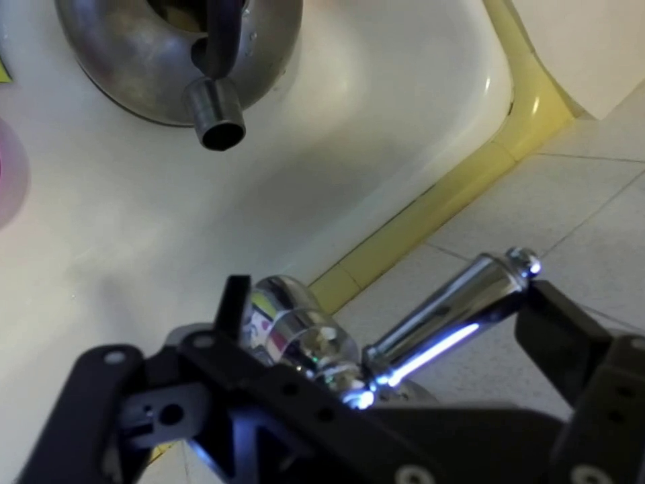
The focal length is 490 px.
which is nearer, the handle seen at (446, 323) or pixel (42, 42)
The handle seen at (446, 323) is in front.
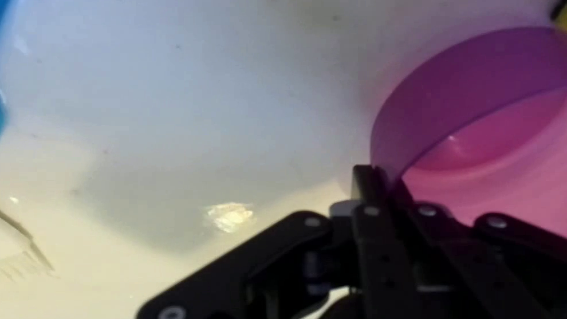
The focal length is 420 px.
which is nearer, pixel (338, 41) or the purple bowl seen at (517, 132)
Pixel (338, 41) is in front.
